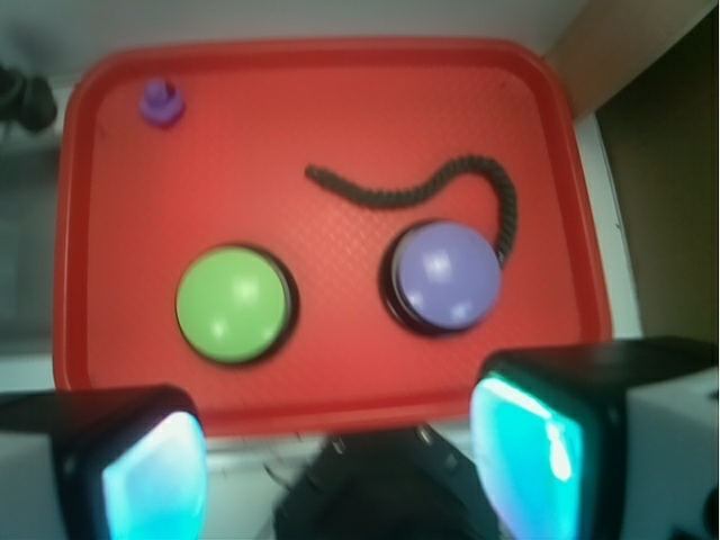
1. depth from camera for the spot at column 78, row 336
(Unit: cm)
Looks like 25.3 centimetres.
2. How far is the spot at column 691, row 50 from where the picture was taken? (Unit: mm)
The depth is 219 millimetres.
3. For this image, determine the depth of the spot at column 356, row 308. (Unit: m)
Approximately 0.273 metres.
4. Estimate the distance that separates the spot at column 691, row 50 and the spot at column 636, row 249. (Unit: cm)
It's about 15.6 centimetres.
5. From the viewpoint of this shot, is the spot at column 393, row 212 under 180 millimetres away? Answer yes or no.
No.
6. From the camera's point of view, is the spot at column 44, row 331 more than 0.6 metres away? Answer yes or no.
No.
